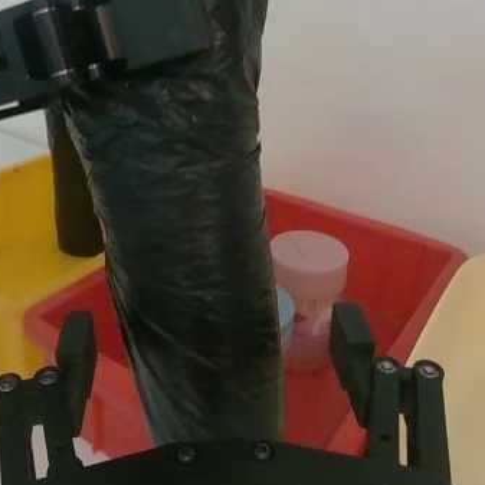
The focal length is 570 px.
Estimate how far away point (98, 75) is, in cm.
13.1
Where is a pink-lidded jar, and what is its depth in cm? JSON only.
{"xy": [311, 259], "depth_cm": 34.2}
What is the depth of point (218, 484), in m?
0.105
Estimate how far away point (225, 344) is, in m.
0.153
